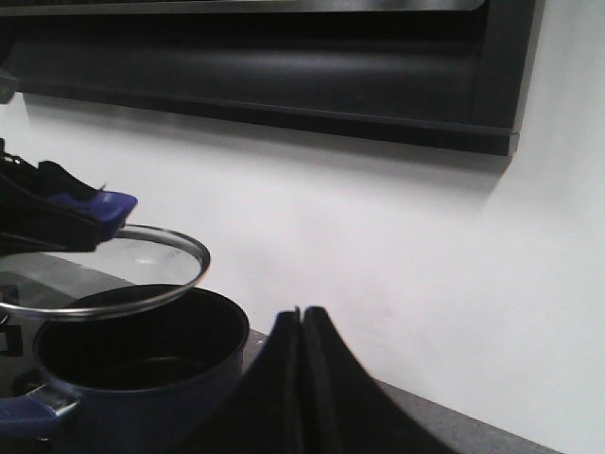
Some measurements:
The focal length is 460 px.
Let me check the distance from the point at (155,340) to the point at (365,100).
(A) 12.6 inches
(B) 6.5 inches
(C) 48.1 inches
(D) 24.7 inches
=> (A) 12.6 inches
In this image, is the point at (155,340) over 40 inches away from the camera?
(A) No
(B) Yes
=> (A) No
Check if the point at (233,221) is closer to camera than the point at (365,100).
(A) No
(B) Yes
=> (A) No
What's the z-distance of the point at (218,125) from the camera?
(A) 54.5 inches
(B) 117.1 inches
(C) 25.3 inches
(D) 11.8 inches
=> (C) 25.3 inches
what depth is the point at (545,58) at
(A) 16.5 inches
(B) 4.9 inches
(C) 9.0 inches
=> (A) 16.5 inches
